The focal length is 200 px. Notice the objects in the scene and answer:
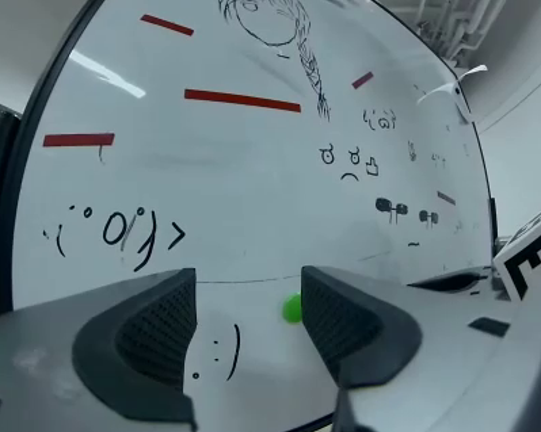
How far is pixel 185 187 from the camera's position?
0.157 meters

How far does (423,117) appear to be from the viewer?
0.360m

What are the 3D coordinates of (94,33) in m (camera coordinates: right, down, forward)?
(-0.178, -0.176, 0.108)

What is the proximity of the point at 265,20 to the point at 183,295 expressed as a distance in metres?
0.317

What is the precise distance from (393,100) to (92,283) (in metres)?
0.478

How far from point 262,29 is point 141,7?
0.507 ft

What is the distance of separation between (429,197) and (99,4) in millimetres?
567

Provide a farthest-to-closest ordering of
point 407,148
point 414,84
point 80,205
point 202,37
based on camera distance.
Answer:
point 414,84 → point 407,148 → point 202,37 → point 80,205

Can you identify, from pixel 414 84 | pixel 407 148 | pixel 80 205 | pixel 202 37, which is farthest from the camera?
pixel 414 84

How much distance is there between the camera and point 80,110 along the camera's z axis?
0.375ft

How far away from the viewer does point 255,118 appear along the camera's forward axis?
186mm

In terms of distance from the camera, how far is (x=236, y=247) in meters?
0.175

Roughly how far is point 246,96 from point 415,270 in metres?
0.345

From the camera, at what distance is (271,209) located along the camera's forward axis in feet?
0.625

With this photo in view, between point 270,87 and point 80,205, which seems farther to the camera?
point 270,87

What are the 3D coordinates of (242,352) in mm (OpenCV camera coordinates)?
(-23, 124, 174)

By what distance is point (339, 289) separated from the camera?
0.080m

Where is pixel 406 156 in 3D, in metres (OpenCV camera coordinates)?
(0.227, -0.089, 0.302)

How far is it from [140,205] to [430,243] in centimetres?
42.2

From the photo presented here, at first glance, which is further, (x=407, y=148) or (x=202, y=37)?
(x=407, y=148)

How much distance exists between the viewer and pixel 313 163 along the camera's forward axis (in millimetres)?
214

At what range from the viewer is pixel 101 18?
0.355 feet
